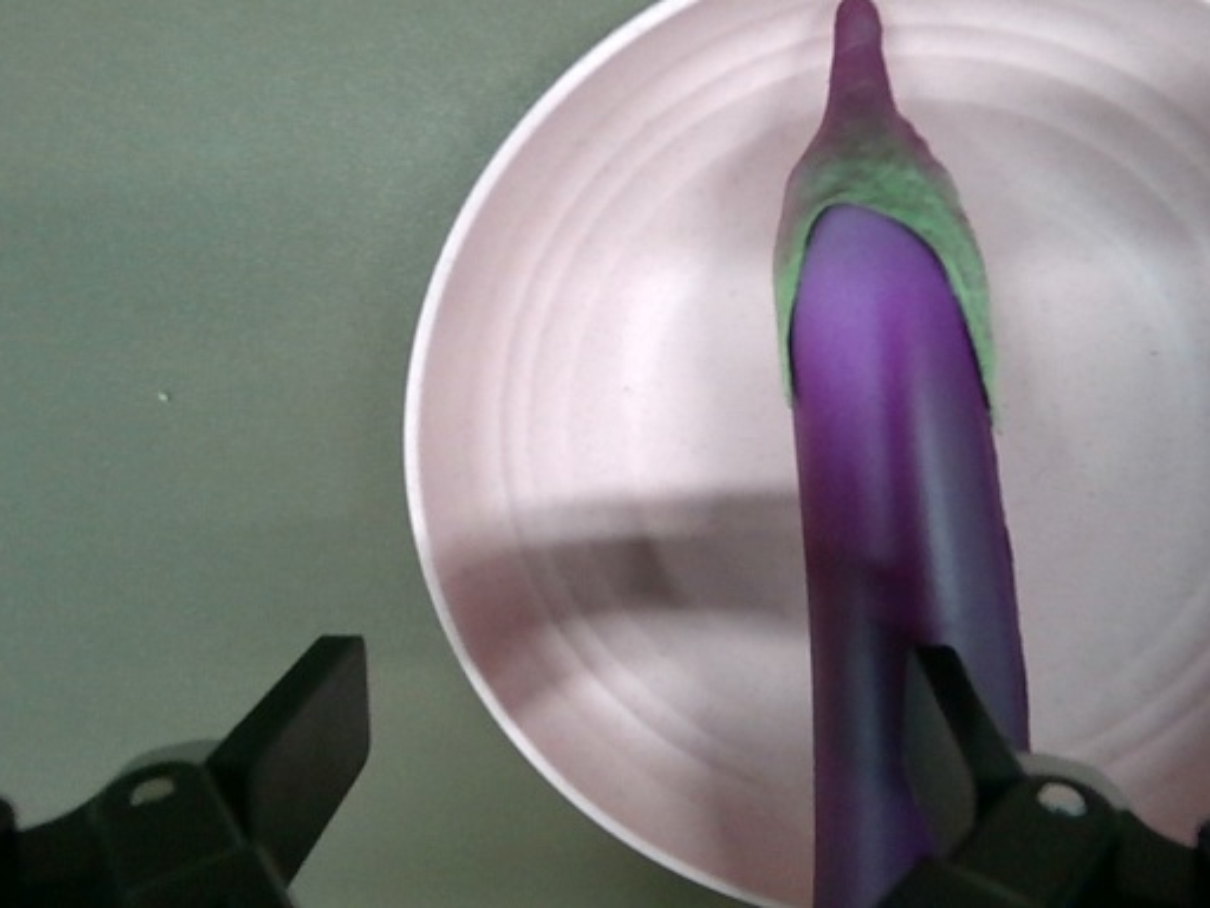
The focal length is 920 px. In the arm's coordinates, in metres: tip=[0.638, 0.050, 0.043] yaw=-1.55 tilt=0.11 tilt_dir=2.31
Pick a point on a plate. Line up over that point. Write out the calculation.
Plate: pixel (617, 367)
Going straight down, the gripper lands at: (663, 603)
Gap right in the image: about -0.008 m
Gap up in the image: about 0.053 m
Image right, in the arm's axes = (cos(yaw), sin(yaw)) = (cos(-1.55), sin(-1.55)) = (0.021, -1.000)
Image up, in the arm's axes = (-sin(yaw), cos(yaw)) = (1.000, 0.021)
Move = gap right * image right + gap up * image up = -0.008 * (0.021, -1.000) + 0.053 * (1.000, 0.021) = (0.053, 0.009) m
Target = tip + move = (0.638, 0.050) + (0.053, 0.009) = (0.691, 0.059) m
Distance to move = sqrt(0.053^2 + 0.009^2) = 0.054 m
Already lined up (within 0.02 m)? 0.054 >= 0.02, so no
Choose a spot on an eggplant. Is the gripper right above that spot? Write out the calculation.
Eggplant: pixel (889, 410)
Going straight down, the gripper lands at: (663, 603)
Gap right in the image: about 0.042 m
Gap up in the image: about 0.055 m
Image right, in the arm's axes = (cos(yaw), sin(yaw)) = (cos(-1.55), sin(-1.55)) = (0.021, -1.000)
Image up, in the arm's axes = (-sin(yaw), cos(yaw)) = (1.000, 0.021)
Move = gap right * image right + gap up * image up = 0.042 * (0.021, -1.000) + 0.055 * (1.000, 0.021) = (0.056, -0.041) m
Target = tip + move = (0.638, 0.050) + (0.056, -0.041) = (0.694, 0.009) m
Distance to move = sqrt(0.056^2 + (-0.041)^2) = 0.069 m
Lined up (within 0.02 m)? 0.069 >= 0.02, so no
